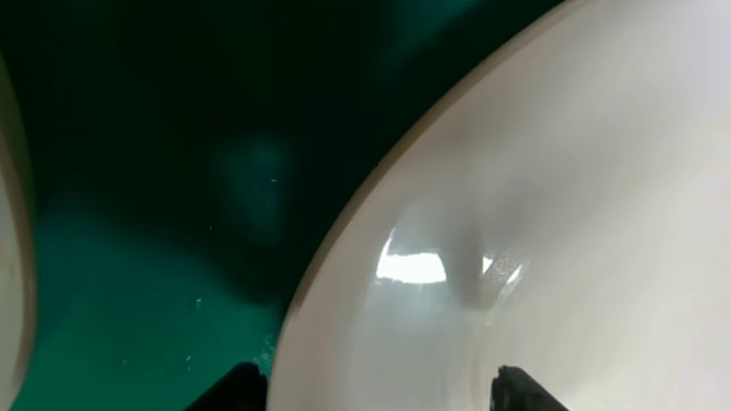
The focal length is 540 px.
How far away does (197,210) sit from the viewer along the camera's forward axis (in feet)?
0.32

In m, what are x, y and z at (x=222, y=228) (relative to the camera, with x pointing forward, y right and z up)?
(0.100, -0.026, -0.004)

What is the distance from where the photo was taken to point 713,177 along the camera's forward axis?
95 mm

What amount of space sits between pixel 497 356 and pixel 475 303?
0.049ft

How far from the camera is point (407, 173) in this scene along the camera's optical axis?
0.09 metres

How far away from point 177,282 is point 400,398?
5.1 centimetres

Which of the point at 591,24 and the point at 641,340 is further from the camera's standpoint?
the point at 641,340

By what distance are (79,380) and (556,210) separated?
105 millimetres

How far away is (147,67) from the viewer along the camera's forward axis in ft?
0.28

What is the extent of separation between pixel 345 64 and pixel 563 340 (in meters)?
0.07

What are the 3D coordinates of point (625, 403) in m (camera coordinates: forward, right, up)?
(0.121, 0.059, -0.045)

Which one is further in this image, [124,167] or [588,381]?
[588,381]

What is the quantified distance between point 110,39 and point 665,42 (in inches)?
3.36

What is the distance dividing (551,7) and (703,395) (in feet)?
0.32

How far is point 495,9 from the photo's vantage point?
8.2 centimetres

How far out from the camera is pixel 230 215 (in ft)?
0.33

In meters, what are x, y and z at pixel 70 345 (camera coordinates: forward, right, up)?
(0.112, -0.060, -0.029)

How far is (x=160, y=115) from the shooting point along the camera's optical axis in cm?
8.9

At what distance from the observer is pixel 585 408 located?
121 mm

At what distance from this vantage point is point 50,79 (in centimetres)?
8.5
